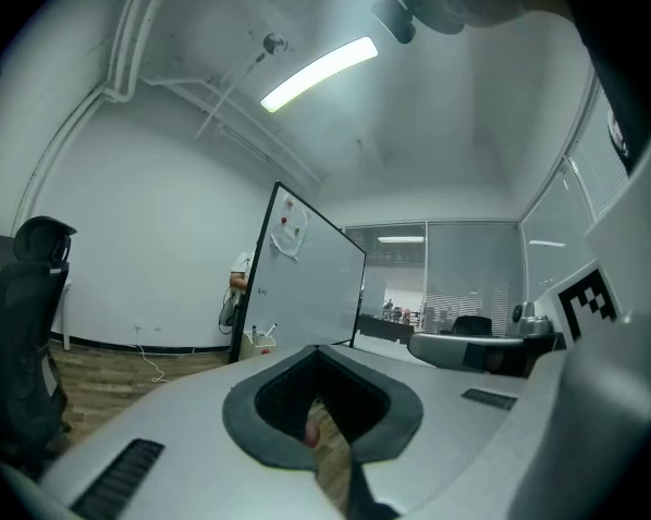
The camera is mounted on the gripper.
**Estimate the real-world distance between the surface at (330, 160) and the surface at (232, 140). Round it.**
1.7 meters

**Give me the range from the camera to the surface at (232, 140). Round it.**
2.1 meters

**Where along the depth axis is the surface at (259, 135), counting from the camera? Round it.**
2.2 meters

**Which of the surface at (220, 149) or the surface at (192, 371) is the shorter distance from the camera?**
the surface at (192, 371)

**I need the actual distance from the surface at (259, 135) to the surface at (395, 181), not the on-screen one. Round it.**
2.3 meters

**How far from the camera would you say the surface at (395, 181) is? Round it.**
2.4 meters

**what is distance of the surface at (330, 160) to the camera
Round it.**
2.8 meters

